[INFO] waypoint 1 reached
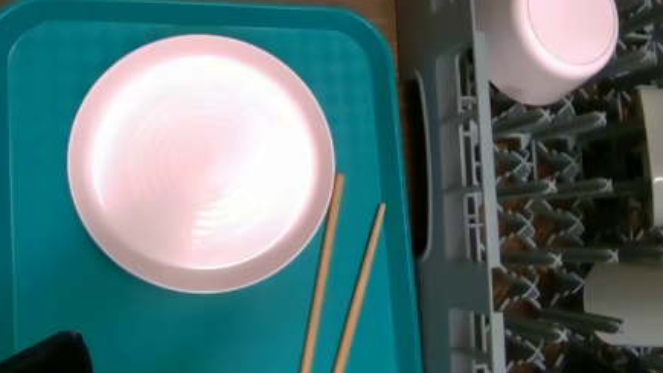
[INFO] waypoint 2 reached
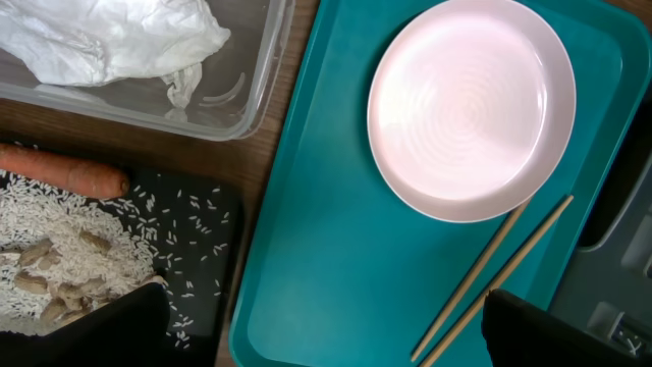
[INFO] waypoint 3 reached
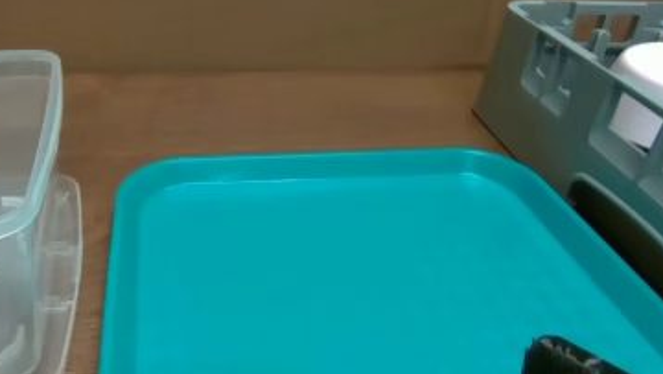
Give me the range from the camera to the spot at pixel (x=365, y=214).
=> roughly 42.1 centimeters
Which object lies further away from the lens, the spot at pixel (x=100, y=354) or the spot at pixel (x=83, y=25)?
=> the spot at pixel (x=83, y=25)
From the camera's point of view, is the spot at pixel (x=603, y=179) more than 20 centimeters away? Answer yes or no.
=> yes
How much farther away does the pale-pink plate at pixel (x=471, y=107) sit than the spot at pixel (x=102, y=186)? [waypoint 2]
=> roughly 4.8 centimeters
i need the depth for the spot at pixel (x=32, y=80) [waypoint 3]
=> roughly 34.3 centimeters
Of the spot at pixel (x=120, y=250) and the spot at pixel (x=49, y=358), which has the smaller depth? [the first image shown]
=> the spot at pixel (x=49, y=358)
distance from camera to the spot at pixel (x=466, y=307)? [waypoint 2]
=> roughly 33.7 centimeters
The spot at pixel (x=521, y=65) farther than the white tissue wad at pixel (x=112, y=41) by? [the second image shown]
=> roughly 7.1 centimeters
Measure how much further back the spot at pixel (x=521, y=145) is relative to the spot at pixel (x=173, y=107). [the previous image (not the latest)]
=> roughly 5.9 centimeters
